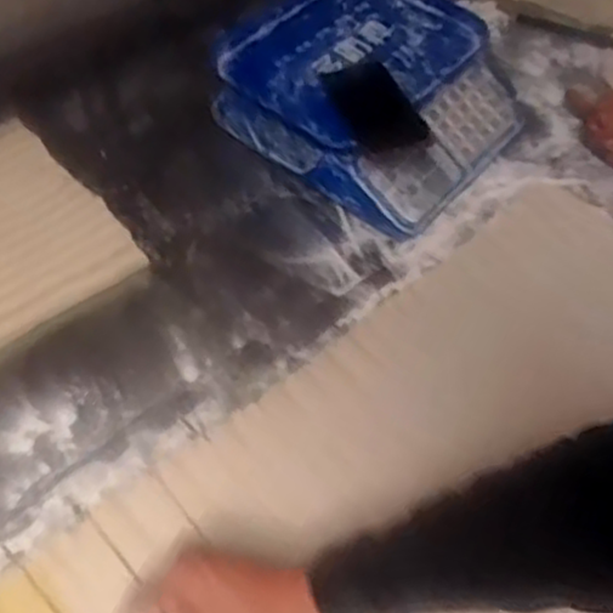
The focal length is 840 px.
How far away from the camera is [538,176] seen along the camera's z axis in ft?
3.428

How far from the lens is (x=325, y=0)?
1043 millimetres

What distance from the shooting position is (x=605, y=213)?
100.6cm

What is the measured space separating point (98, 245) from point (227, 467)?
0.282 meters

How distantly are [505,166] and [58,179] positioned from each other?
1.777 feet

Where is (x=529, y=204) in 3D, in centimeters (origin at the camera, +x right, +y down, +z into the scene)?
(27.5, -12.5, 100.6)

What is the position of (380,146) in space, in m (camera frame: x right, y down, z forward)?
(0.089, -0.194, 0.993)

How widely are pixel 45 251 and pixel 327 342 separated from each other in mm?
315

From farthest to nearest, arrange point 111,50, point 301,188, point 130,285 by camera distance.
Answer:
point 111,50 > point 301,188 > point 130,285

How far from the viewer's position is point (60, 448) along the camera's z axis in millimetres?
822

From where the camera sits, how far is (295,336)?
34.95 inches

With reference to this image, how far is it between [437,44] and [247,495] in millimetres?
597

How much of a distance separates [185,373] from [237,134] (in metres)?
0.320

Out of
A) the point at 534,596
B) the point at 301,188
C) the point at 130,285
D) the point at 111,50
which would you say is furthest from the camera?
the point at 111,50

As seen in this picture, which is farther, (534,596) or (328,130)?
(328,130)

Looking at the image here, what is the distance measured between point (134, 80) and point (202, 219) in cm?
27.1

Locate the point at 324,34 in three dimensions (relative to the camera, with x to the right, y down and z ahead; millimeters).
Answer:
(22, -340, 1018)

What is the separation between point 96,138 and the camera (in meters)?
1.050

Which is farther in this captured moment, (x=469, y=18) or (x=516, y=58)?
(x=516, y=58)

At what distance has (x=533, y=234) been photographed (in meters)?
0.970

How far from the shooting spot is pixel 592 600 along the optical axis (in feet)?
1.584

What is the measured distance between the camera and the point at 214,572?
21.05 inches

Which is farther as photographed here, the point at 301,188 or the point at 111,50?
the point at 111,50
